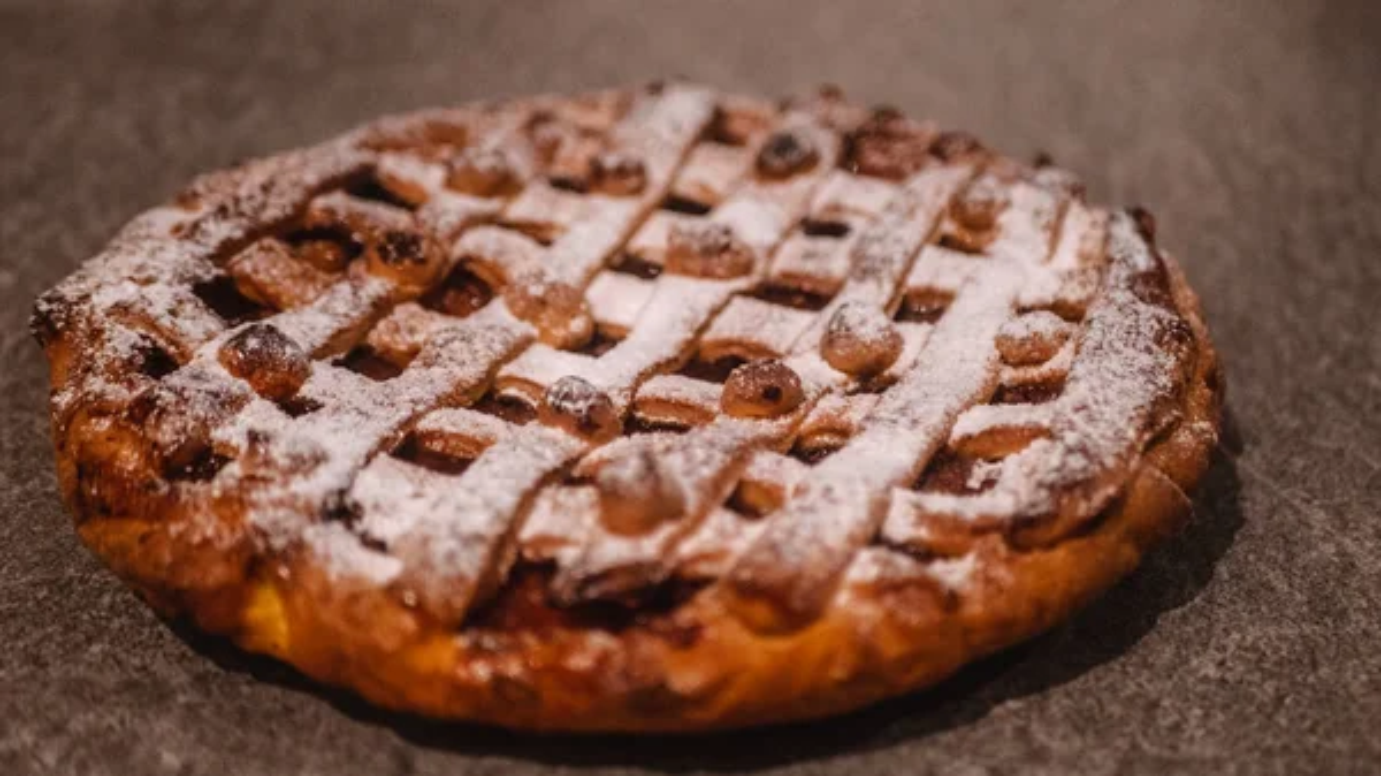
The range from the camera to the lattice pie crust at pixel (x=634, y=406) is 475 millimetres.
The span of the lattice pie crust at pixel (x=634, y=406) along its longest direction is 264 millimetres.
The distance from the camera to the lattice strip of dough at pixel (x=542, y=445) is 446 millimetres.
